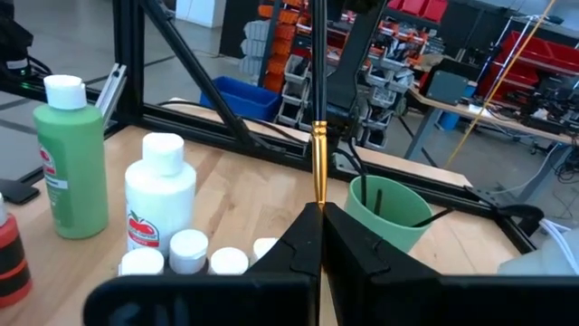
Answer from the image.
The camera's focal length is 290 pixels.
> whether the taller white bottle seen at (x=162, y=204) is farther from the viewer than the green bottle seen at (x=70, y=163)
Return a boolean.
false
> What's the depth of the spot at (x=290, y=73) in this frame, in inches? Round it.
83 in
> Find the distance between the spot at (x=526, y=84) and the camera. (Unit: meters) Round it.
3.47 m
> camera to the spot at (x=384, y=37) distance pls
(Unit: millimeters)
1857 mm
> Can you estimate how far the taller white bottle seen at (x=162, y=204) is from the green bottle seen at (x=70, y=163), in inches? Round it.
5 in
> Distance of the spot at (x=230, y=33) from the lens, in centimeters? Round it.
390 cm
